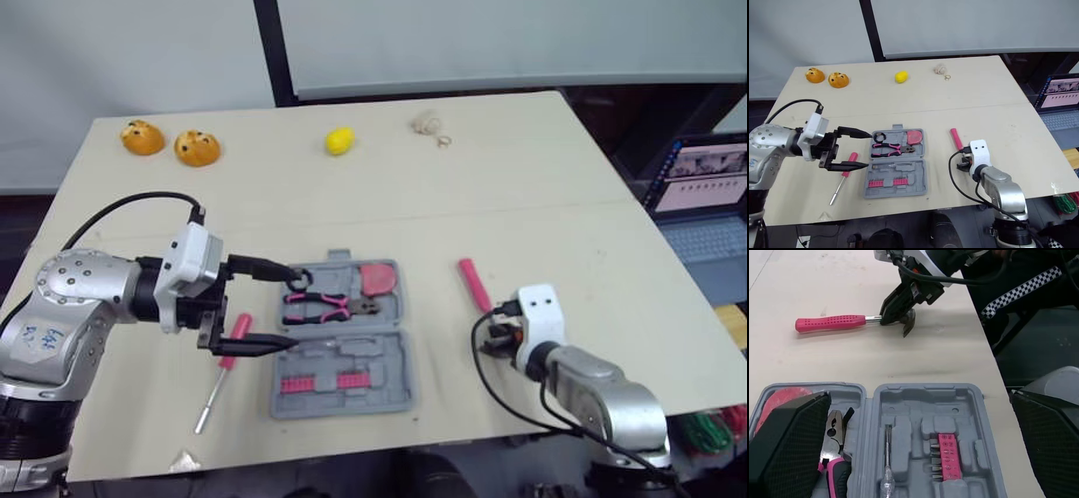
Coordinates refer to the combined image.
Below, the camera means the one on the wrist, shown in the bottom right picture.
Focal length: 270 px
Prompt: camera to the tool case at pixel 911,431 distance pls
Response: 11.5 inches

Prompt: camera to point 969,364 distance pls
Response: 15.1 inches

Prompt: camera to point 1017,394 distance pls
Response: 4.0 inches

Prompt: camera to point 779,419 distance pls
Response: 2.7 inches

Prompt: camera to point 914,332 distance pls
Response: 16.8 inches

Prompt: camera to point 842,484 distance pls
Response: 9.5 inches

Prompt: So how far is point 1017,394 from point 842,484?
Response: 7.8 inches

